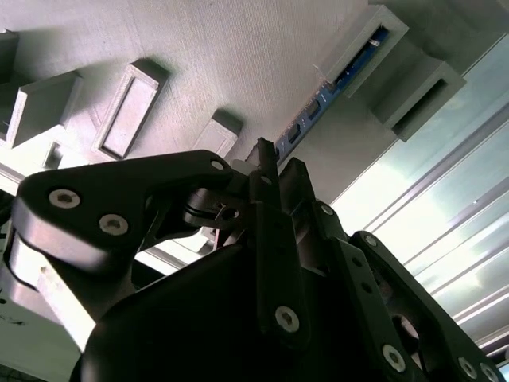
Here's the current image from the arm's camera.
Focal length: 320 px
[request] Before I go further, how long is the gray plastic holder block at pixel (144, 79)?
[reply] 0.058 m.
